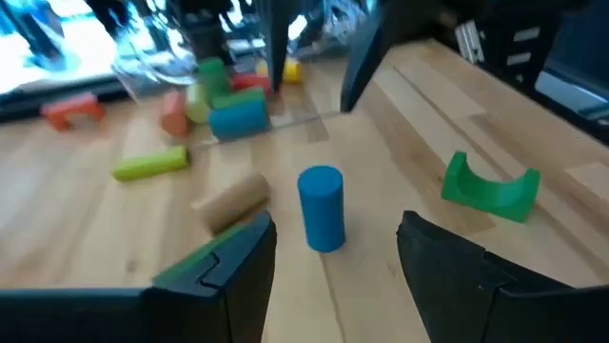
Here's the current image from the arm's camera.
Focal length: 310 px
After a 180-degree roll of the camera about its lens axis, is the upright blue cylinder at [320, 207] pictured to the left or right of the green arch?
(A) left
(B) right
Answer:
B
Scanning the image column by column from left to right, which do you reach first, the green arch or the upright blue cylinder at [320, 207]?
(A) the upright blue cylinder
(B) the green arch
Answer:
A
